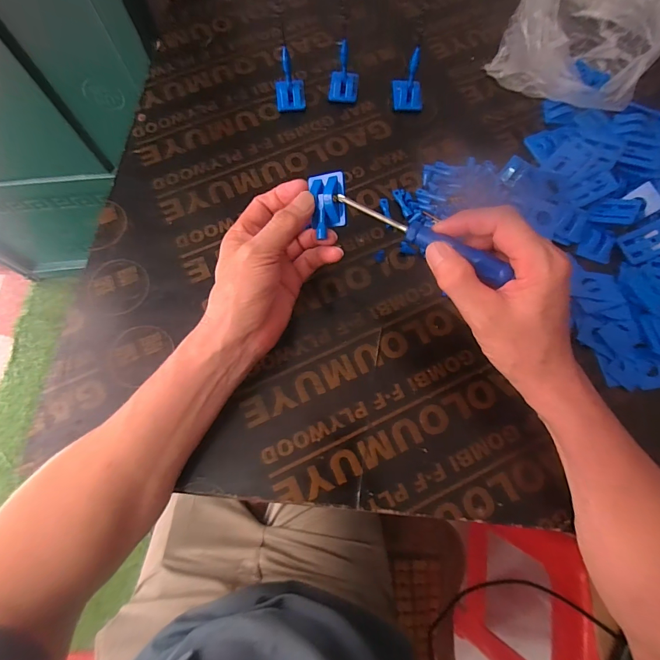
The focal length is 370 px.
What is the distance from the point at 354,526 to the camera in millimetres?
538

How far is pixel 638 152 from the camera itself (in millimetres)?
418

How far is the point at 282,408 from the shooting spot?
1.164ft

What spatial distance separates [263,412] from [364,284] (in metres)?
0.166

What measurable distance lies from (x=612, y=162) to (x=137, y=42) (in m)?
0.698

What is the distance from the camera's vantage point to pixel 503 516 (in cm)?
33.1

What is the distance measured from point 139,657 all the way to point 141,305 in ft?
1.371

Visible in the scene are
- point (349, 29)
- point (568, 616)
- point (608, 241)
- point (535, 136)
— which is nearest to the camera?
point (608, 241)

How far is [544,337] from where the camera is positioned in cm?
25.6

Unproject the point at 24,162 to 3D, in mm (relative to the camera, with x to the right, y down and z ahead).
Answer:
(-684, -374, 820)

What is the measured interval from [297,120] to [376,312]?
0.267m

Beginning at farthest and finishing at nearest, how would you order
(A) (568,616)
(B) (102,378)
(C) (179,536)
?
(A) (568,616) → (C) (179,536) → (B) (102,378)

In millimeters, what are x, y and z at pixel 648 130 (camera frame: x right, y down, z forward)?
(363, -227, 418)

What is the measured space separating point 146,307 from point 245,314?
15.8 centimetres

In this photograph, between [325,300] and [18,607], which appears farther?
[325,300]

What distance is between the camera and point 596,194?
41.9cm

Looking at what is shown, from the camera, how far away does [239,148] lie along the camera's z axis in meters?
0.439

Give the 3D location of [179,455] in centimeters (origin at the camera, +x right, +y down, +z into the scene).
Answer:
(-12.5, 10.4, 30.3)

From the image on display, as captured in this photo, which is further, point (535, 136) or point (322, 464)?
point (535, 136)

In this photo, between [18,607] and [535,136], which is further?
[535,136]

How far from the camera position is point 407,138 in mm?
447

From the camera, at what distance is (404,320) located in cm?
38.1

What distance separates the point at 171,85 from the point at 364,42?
26.0cm
